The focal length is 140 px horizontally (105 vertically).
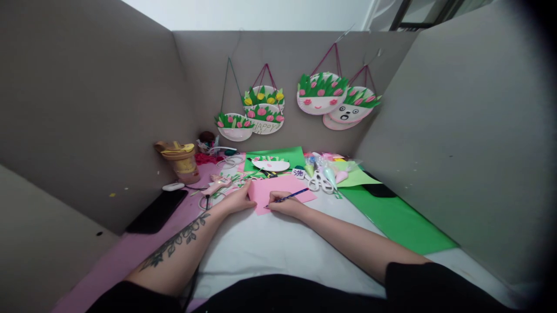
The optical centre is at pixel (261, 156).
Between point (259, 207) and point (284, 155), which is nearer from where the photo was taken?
point (259, 207)

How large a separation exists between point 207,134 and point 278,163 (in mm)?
391

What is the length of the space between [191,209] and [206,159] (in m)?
0.32

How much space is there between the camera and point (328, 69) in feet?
1.60

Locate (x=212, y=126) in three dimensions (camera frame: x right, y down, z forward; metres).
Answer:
(-0.232, -0.189, 0.651)

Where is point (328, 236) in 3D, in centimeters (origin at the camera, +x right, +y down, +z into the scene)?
(15.4, 24.2, 31.2)

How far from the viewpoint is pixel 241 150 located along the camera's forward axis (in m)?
0.75

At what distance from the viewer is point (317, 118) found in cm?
62.3

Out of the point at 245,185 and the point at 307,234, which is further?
the point at 245,185

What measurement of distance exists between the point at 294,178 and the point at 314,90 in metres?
0.46

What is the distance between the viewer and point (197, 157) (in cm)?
63.5

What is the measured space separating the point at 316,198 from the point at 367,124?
52.0cm

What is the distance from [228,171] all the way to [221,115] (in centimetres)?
33.4

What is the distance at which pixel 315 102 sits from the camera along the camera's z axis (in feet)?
1.75

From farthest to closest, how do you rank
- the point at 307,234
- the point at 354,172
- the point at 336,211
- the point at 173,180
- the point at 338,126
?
the point at 338,126 → the point at 354,172 → the point at 173,180 → the point at 336,211 → the point at 307,234

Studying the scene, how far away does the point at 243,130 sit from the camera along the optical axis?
0.64 metres

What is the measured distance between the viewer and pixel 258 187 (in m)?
0.49

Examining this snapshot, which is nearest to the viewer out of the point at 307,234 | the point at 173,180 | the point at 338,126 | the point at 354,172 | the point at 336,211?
the point at 307,234

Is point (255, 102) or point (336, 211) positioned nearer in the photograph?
point (336, 211)

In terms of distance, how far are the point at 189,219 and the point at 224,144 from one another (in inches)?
19.24

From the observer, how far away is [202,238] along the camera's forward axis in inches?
10.91

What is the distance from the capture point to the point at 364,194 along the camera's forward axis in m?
0.47

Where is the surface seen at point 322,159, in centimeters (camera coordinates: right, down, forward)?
(27.5, 1.8, 61.3)
